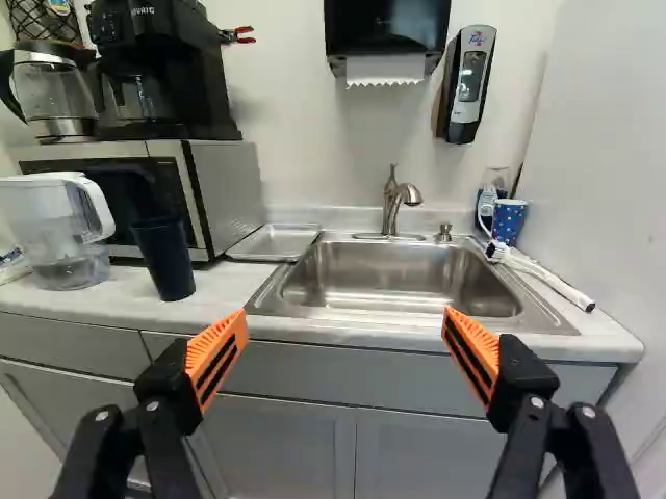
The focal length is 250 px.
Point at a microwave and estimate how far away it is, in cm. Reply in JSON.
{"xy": [204, 182], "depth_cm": 59.1}
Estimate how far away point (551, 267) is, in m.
0.635
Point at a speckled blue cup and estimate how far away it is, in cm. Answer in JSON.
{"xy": [510, 215], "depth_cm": 74.5}
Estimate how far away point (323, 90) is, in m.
0.823
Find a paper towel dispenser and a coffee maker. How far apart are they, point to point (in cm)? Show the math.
Paper towel dispenser: pixel (368, 26), depth ≈ 57.2 cm
Coffee maker: pixel (158, 83), depth ≈ 62.4 cm
Difference in the image plane ≈ 54.1 cm
Depth difference = 62.4 − 57.2 = 5.2 cm
Distance = √(difference in the image plane² + depth difference²) = √(54.1² + 5.2²) = 54.3 cm
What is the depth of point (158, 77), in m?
0.620
